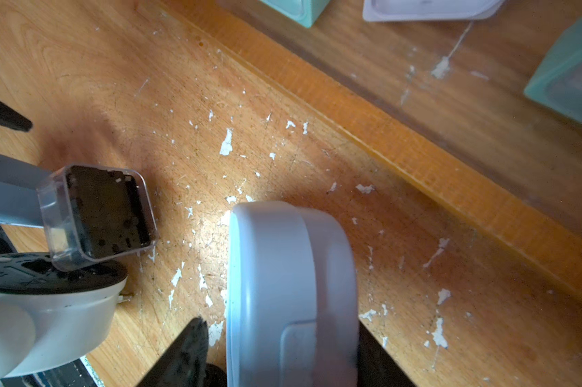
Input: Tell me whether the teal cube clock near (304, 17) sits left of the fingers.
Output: No
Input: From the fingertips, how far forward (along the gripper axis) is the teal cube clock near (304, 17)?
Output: 0.099 meters
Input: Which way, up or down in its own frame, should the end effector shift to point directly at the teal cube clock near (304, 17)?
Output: Up
